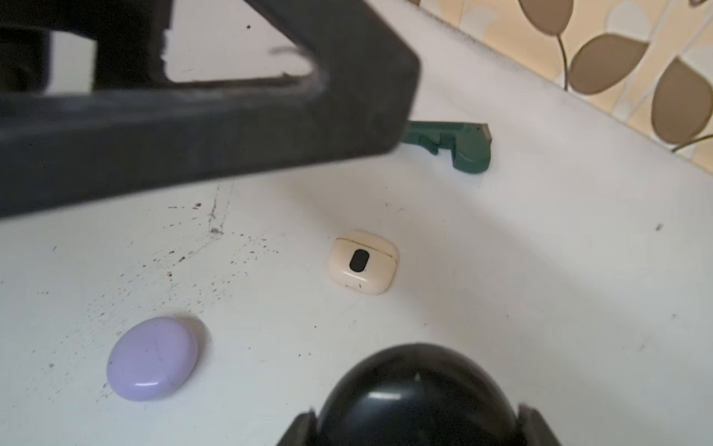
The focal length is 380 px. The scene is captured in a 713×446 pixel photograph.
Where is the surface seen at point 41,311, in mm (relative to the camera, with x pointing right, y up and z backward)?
(-212, -57, -297)

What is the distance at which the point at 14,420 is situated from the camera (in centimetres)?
25.9

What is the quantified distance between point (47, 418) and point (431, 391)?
10.96 inches

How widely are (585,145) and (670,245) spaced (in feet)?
0.460

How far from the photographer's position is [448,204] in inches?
14.10

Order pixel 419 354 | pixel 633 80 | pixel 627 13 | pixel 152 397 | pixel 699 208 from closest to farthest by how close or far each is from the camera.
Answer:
pixel 419 354
pixel 152 397
pixel 699 208
pixel 627 13
pixel 633 80

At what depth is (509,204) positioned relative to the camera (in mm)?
360

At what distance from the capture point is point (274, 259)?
1.056ft

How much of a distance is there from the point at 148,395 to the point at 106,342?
58mm

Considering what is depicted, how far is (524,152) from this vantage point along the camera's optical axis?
1.323ft

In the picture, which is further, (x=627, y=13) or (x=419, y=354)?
(x=627, y=13)

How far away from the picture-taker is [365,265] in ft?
0.957

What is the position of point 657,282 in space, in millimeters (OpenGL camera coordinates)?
(280, -52, -311)

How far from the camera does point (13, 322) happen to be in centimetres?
29.3

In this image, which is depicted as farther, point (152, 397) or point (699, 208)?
point (699, 208)

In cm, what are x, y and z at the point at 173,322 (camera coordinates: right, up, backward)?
(-11.8, -6.2, -27.2)

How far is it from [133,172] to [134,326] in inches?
10.05

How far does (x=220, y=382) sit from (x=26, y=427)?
104mm

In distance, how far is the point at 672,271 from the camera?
0.319 m

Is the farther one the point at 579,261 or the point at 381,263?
the point at 579,261

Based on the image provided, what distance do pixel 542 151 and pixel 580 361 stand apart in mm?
228

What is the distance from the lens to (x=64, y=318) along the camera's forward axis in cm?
29.4

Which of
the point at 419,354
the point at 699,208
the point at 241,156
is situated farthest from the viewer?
the point at 699,208
